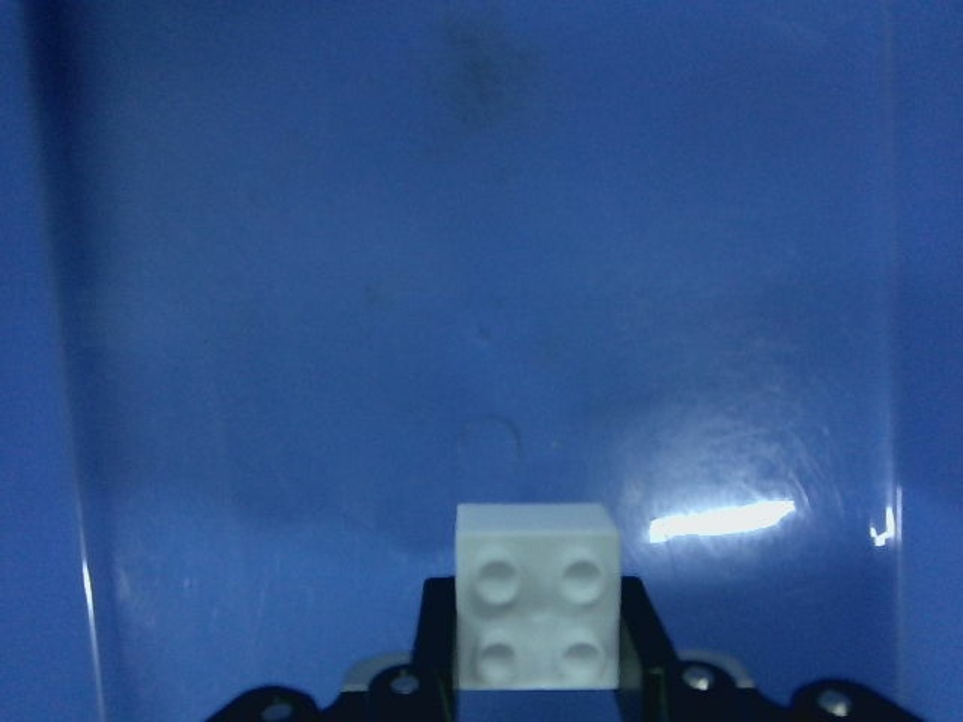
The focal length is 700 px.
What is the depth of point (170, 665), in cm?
17.6
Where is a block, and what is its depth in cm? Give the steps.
Pixel: (536, 564)
Edges: (538, 504), (538, 688)
Size in the image = 688 − 504 = 184 px
Real size ≈ 3.7 cm
Distance from the camera = focal length × real size / size in the image = 700 × 3.7 / 184 = 14.1 cm
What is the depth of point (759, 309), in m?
0.175
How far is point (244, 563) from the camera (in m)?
0.175
